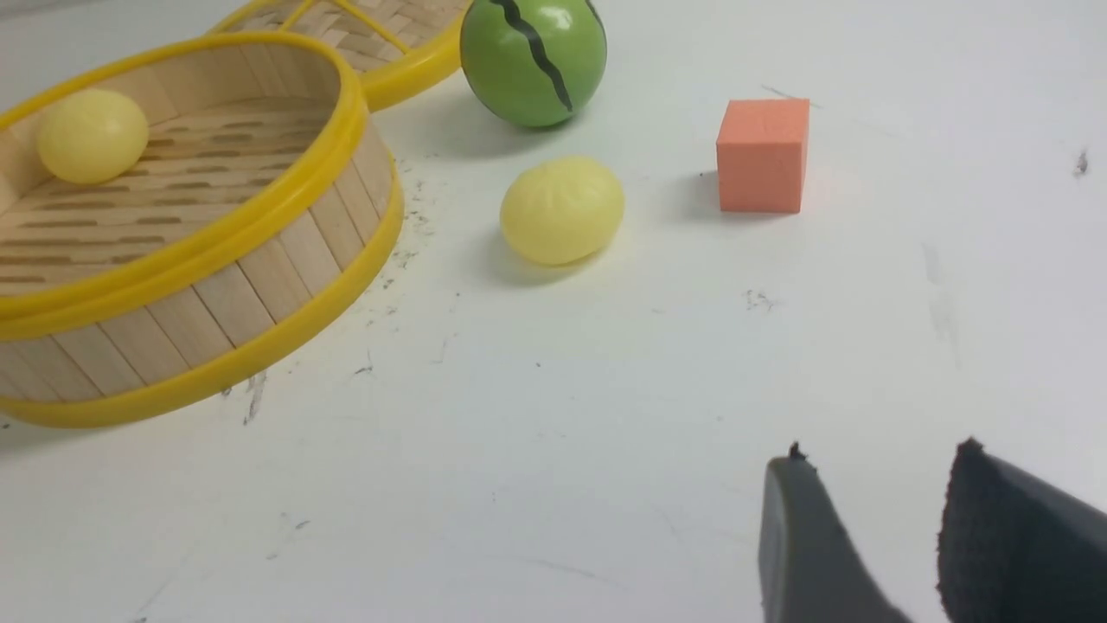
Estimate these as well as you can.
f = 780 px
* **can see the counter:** Yes
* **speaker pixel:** Can't see any speaker
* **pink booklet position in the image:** Not in the image
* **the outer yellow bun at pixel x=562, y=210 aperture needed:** 0.052 metres
